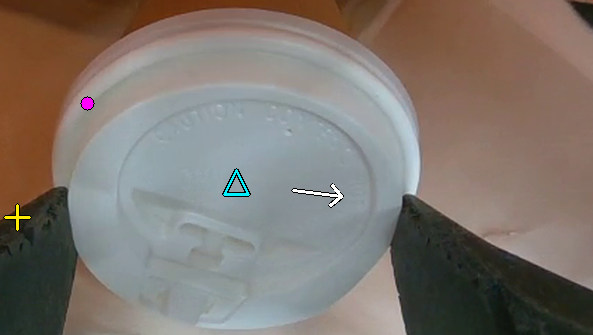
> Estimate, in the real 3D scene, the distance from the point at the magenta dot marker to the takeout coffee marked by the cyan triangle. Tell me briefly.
I get 1.4 inches.
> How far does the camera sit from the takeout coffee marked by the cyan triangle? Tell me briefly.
I'd say 5.1 inches.
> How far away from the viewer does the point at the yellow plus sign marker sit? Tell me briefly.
The camera is 4.6 inches from the point at the yellow plus sign marker.
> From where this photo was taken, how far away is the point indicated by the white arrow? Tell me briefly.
The point indicated by the white arrow sits about 5.3 inches away.
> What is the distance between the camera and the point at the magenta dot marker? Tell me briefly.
Roughly 4.7 inches from the viewpoint.
